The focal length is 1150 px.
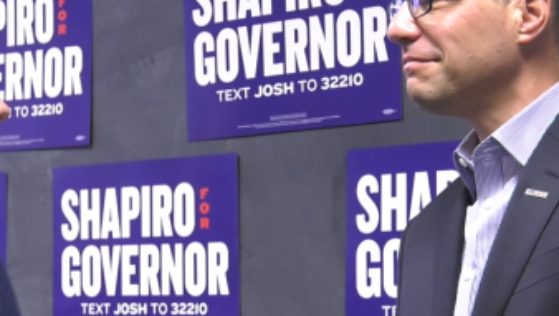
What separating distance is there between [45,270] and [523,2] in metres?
1.95

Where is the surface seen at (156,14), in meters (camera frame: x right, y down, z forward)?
(-0.36, -0.42, 3.33)

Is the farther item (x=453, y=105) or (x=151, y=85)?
(x=151, y=85)

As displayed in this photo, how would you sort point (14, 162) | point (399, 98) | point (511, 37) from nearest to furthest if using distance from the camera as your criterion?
point (511, 37)
point (399, 98)
point (14, 162)

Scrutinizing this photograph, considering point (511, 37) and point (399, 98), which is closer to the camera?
point (511, 37)

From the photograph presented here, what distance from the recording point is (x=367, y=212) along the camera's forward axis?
2.90 metres

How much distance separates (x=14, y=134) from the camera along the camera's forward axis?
355 centimetres

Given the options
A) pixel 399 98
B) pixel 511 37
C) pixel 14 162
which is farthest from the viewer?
pixel 14 162

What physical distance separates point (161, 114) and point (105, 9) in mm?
392

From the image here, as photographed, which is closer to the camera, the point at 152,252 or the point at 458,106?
the point at 458,106

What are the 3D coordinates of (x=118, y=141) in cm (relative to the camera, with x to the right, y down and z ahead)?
(-47, -5, 337)

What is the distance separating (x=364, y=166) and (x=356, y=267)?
0.84ft

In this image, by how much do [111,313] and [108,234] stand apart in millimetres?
230

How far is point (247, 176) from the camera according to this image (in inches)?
124

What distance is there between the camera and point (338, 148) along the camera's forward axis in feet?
9.80

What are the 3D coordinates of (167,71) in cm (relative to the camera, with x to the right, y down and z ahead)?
(-32, -25, 329)

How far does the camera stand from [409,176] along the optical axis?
286 centimetres

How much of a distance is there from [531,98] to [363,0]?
3.43 feet

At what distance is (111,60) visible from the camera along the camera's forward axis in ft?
11.1

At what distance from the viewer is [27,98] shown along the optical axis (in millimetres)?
3541

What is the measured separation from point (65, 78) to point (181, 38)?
16.9 inches

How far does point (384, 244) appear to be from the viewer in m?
2.87

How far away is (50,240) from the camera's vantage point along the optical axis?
345cm
